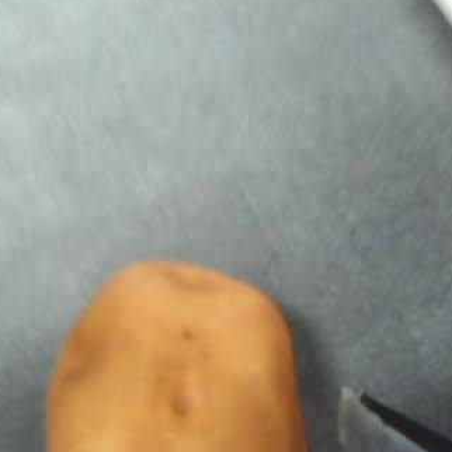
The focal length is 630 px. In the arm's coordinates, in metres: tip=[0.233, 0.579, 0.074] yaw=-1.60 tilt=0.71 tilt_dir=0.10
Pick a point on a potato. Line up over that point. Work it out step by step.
Potato: pixel (174, 430)
Going straight down, the gripper lands at: (135, 403)
Gap right in the image ~ 0.008 m
Gap up in the image ~ -0.007 m
Image right, in the arm's axes = (cos(yaw), sin(yaw)) = (cos(-1.60), sin(-1.60)) = (-0.029, -1.000)
Image up, in the arm's axes = (-sin(yaw), cos(yaw)) = (1.000, -0.029)
Move = gap right * image right + gap up * image up = 0.008 * (-0.029, -1.000) + (-0.007) * (1.000, -0.029) = (-0.007, -0.008) m
New position = tip + move = (0.233, 0.579) + (-0.007, -0.008) = (0.226, 0.571) m
Length of the move = sqrt((-0.007)**2 + (-0.008)**2) = 0.011 m
Lined up to begin with (within 0.02 m)? 0.011 < 0.02, so yes
